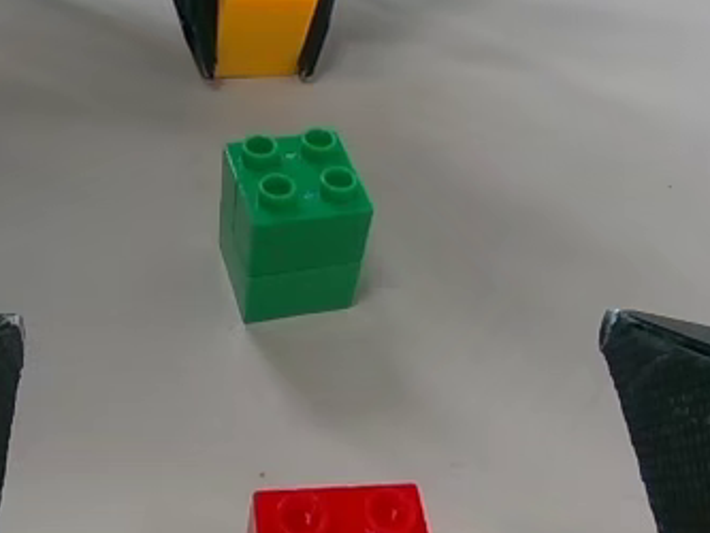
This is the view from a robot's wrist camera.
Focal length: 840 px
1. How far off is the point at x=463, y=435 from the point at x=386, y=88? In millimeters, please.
That's roughly 141 mm.
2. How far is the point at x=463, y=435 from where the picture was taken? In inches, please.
Its depth is about 8.3 in.
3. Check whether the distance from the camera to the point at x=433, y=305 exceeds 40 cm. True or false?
False
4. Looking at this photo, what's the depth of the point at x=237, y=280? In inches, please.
8.7 in.
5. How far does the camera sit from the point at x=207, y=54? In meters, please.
Maybe 0.279 m.
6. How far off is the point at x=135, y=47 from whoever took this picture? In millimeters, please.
Roughly 300 mm.
